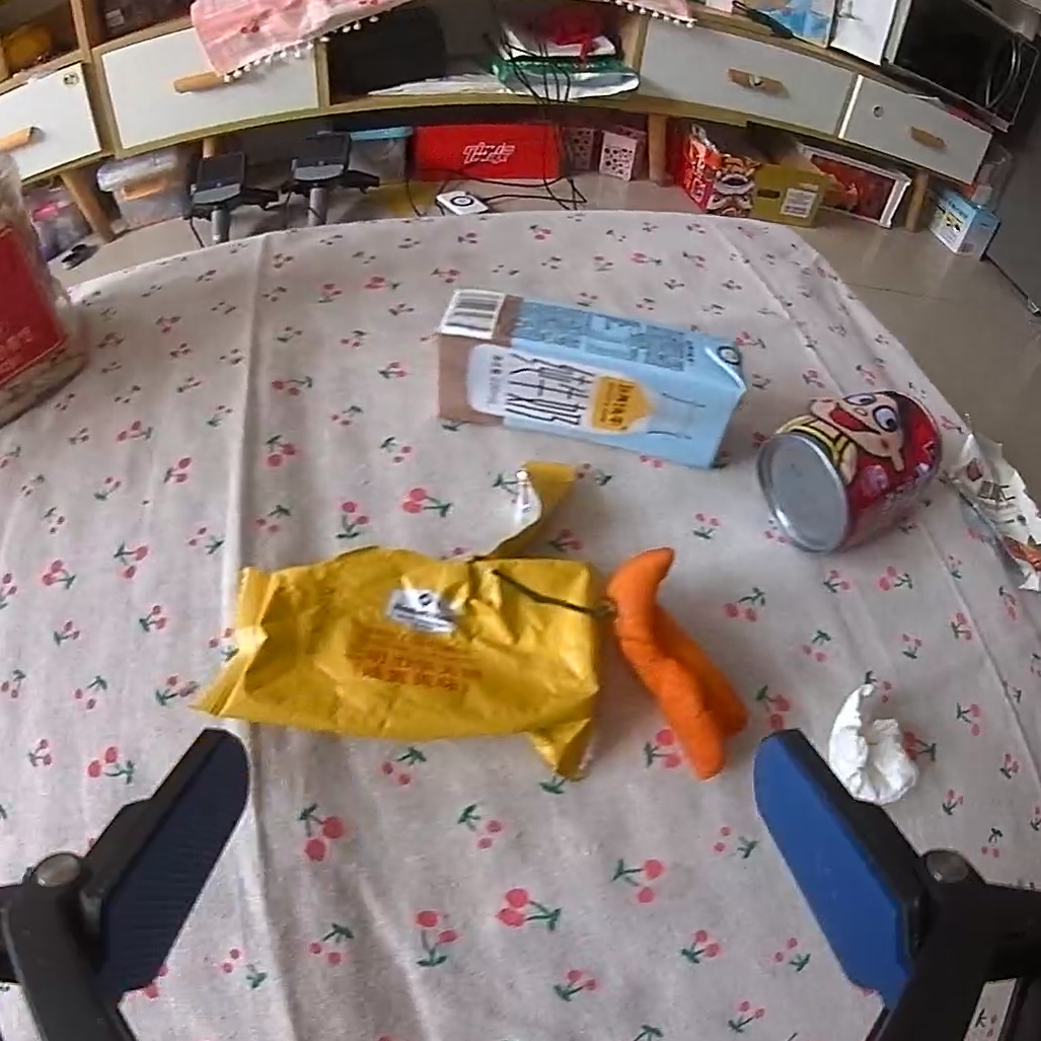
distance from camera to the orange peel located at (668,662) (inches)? 7.4 in.
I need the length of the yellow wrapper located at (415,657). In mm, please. 120 mm.
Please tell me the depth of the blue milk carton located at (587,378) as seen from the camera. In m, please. 0.227 m.
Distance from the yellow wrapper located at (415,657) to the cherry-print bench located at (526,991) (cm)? 11.0 cm.
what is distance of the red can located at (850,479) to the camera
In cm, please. 20.1 cm.
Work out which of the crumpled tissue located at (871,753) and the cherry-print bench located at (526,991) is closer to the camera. The cherry-print bench.
